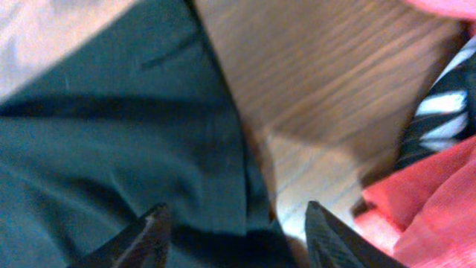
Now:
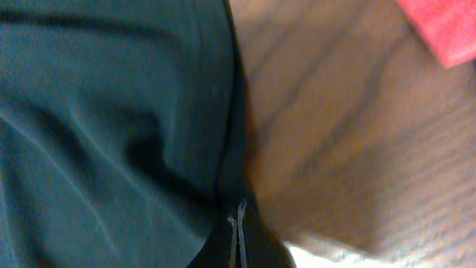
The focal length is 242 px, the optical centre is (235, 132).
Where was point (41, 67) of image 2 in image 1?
[80, 222]
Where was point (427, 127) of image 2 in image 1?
out of view
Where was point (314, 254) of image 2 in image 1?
out of view
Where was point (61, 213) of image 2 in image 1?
out of view
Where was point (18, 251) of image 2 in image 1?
out of view
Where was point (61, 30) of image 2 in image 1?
[98, 199]
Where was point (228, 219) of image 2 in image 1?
on the gripper
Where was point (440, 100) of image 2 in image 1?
out of view
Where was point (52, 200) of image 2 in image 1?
out of view
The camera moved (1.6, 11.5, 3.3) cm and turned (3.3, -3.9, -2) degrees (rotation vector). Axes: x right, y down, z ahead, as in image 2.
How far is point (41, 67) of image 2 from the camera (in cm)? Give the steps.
Match in image 1: (80, 222)
Lens distortion: small
With the camera's turn undone = (80, 222) rotated by (-3.3, 3.9, 2) degrees = (96, 229)
Shift in y = 229 - 67 = 162 px
Pixels from centre = 229 - 132 = 97 px
Depth = (focal length · move down - pixels from centre · move ahead) / shift = (242 · 11.5 - 97 · 3.3) / 162 = (2783 - 320.1) / 162 = 2462.9 / 162 = 15.2 cm
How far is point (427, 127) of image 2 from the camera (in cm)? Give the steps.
Match in image 1: out of view, so can't triangulate
Depth ≈ 8.6 cm
